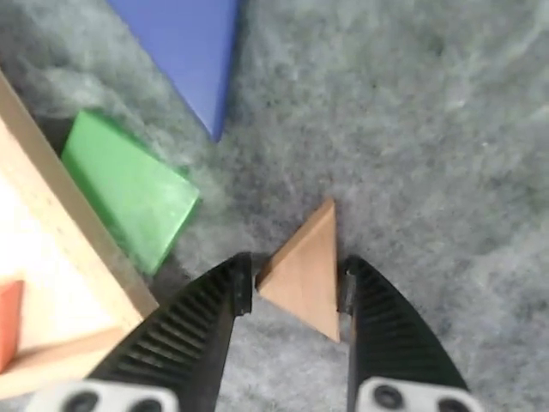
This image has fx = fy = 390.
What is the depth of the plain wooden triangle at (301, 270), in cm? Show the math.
Real size ≈ 2.3 cm
Edges: (261, 272), (337, 269)
Size in pixels = √((337 - 261)² + (272 - 269)²) = 76 px
Distance from the camera = focal length × real size / size in pixels = 390 × 2.3 / 76 = 11.8 cm
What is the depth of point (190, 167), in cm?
10.7
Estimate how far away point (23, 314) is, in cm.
13.5
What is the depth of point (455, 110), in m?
0.098
